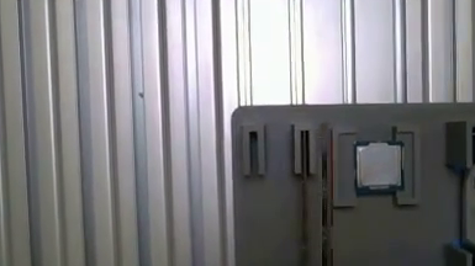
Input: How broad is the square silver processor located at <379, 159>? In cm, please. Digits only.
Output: 3.3
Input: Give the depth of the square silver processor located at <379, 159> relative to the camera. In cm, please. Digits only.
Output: 35.0
